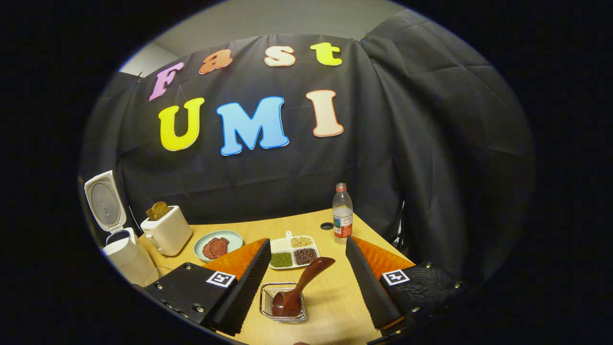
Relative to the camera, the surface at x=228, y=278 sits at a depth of 0.063 metres.
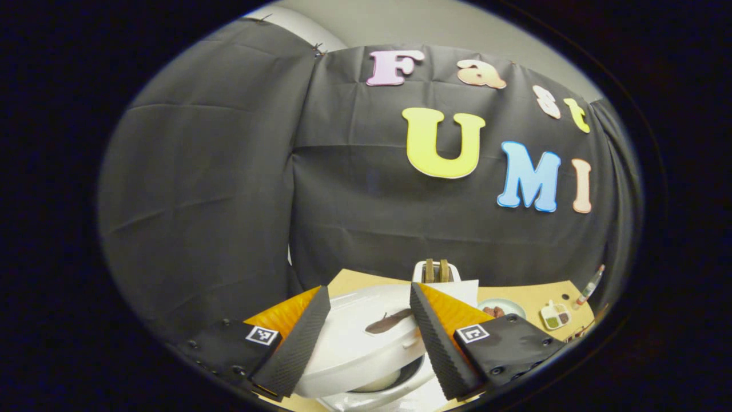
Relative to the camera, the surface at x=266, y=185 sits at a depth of 0.744 metres.
